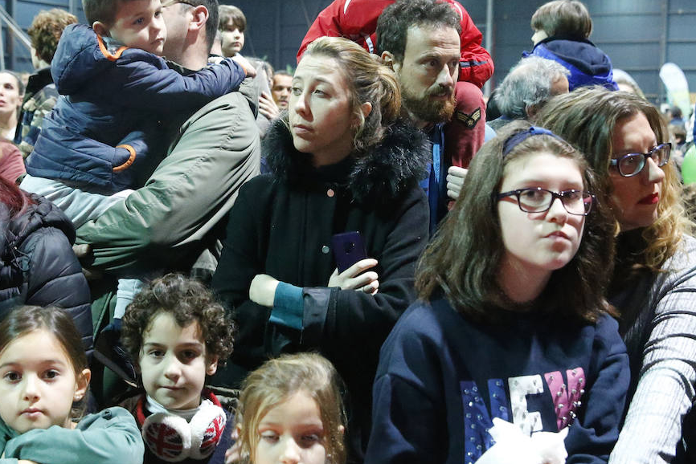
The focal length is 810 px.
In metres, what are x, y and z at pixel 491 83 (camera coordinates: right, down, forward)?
(3.41, -3.55, 19.51)

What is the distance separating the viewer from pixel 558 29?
3620 millimetres

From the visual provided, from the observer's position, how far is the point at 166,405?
1.97 meters

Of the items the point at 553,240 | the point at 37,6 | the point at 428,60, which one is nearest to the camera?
the point at 553,240

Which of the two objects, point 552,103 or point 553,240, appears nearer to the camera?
point 553,240

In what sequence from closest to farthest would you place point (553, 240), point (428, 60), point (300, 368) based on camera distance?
point (553, 240), point (300, 368), point (428, 60)

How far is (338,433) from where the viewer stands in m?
1.78

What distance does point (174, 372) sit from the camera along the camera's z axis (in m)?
1.94

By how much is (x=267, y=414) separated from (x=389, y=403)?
12.7 inches

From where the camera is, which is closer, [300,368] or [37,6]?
[300,368]

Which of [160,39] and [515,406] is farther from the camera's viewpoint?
[160,39]

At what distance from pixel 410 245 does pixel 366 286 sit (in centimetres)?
16

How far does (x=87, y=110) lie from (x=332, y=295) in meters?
1.00

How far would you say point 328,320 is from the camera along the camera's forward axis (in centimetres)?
183

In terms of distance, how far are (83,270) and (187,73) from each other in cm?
70

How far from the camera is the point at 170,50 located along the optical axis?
8.44 feet

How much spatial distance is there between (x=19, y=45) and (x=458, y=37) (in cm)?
1704

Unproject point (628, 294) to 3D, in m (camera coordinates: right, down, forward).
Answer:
(0.59, 0.13, 1.80)

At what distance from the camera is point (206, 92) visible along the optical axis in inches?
93.3

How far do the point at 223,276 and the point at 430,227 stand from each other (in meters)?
0.56

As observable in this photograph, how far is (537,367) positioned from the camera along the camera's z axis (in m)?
1.54

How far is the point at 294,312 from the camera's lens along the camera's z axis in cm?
185

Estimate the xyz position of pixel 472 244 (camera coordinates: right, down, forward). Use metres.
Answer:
(0.23, 0.02, 1.57)
